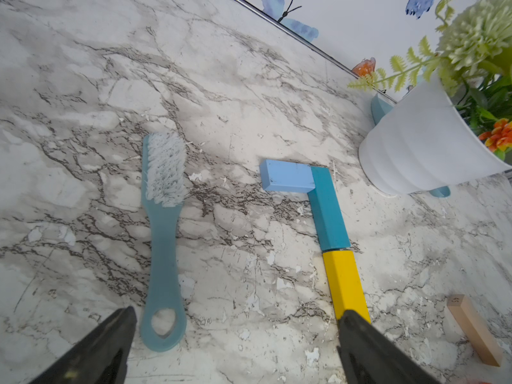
Q: What lateral offset do the fingertips have to make up to be aligned with the teal bar located at column 327, row 210?
A: 10.4 cm right, roughly.
Q: Does the hand's line of travel pass the light-blue bar located at column 286, row 175 at a distance of 2.8 cm or less? Write 1 for yes and 0 for no.
A: 0
Q: Compute the lateral displacement of the pale-teal brush located at column 163, row 239 from the center of the fingertips.
A: For the pale-teal brush located at column 163, row 239: 5.6 cm left.
Q: Along the approach vector, what's the offset from the TCP to the teal bar located at column 327, row 210?
A: Estimated 14.3 cm.
Q: Would the pale-teal brush located at column 163, row 239 remain out ahead of the end effector after it moves 20 cm forward? Write 1 for yes and 0 for no.
A: 0
